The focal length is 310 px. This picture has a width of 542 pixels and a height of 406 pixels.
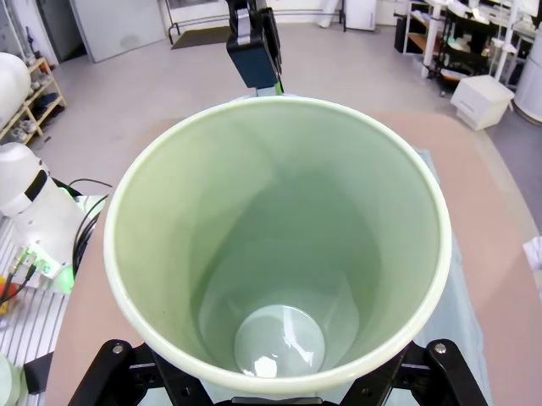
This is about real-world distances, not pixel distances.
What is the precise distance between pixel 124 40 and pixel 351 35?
8.964 ft

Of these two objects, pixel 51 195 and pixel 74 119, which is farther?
pixel 74 119

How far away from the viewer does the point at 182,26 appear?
126.09 inches

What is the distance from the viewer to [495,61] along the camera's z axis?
187.2cm

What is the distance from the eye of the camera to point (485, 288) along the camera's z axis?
28.8 centimetres

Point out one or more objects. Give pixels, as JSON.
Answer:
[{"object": "cup", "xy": [279, 245]}]

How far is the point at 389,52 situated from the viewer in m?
2.62

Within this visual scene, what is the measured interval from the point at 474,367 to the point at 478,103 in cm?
205.7

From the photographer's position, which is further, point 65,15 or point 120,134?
point 65,15

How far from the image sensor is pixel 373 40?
281.0 centimetres

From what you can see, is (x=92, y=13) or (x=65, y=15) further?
(x=65, y=15)

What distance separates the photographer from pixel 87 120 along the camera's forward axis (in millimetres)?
2244

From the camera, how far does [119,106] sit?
2305mm

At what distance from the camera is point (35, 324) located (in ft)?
1.42

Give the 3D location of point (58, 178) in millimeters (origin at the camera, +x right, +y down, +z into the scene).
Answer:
(-1558, -231, 1814)

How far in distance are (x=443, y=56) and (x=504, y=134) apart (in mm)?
798

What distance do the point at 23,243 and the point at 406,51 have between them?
10.660ft

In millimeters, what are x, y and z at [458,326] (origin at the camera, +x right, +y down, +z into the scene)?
(184, 117, 255)
